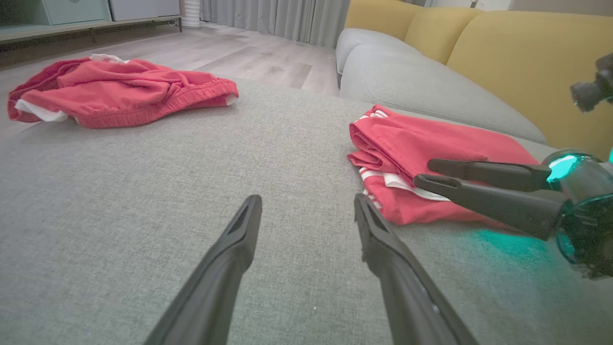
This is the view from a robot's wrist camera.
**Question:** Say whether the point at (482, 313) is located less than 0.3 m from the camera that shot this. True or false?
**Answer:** True

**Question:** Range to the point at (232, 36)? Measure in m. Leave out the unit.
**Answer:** 2.679

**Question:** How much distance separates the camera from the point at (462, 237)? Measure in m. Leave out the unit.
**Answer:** 0.189

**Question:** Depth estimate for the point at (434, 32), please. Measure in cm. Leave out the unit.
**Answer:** 164.9

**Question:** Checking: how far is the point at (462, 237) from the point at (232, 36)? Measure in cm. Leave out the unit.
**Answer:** 320.0

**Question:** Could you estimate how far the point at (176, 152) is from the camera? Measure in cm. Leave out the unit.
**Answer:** 21.6

